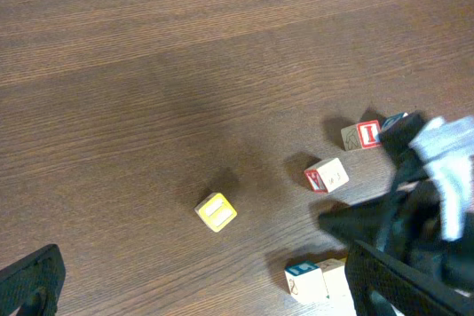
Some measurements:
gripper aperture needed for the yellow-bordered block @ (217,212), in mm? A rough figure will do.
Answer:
31 millimetres
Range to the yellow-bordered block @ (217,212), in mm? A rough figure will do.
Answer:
293 millimetres
